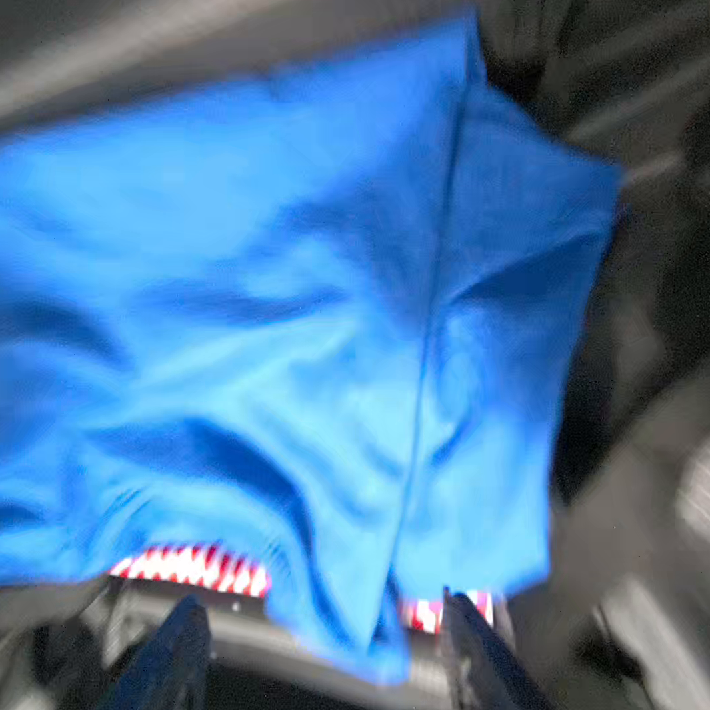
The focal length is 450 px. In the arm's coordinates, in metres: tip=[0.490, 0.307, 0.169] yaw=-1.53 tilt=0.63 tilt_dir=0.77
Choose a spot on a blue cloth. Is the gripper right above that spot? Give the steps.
Blue cloth: pixel (244, 295)
Going straight down, the gripper lands at: (398, 511)
Gap right in the picture ~ -0.054 m
Gap up in the picture ~ 0.072 m
Picture right, in the arm's axes = (cos(yaw), sin(yaw)) = (cos(-1.53), sin(-1.53)) = (0.041, -0.999)
Picture up, in the arm's axes = (-sin(yaw), cos(yaw)) = (0.999, 0.041)
Move = gap right * picture right + gap up * picture up = -0.054 * (0.041, -0.999) + 0.072 * (0.999, 0.041) = (0.070, 0.057) m
Target = tip + move = (0.490, 0.307) + (0.070, 0.057) = (0.560, 0.364) m
Length of the move = sqrt(0.070**2 + 0.057**2) = 0.090 m
Lined up (within 0.02 m)? 0.090 >= 0.02, so no
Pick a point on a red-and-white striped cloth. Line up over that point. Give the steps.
Red-and-white striped cloth: pixel (204, 567)
Going straight down, the gripper lands at: (398, 511)
Gap right in the picture ~ -0.115 m
Gap up in the picture ~ -0.054 m
Picture right, in the arm's axes = (cos(yaw), sin(yaw)) = (cos(-1.53), sin(-1.53)) = (0.041, -0.999)
Picture up, in the arm's axes = (-sin(yaw), cos(yaw)) = (0.999, 0.041)
Move = gap right * picture right + gap up * picture up = -0.115 * (0.041, -0.999) + (-0.054) * (0.999, 0.041) = (-0.059, 0.113) m
Target = tip + move = (0.490, 0.307) + (-0.059, 0.113) = (0.431, 0.420) m
Length of the move = sqrt((-0.059)**2 + 0.113**2) = 0.127 m
Lined up to begin with (within 0.02 m)? 0.127 >= 0.02, so no
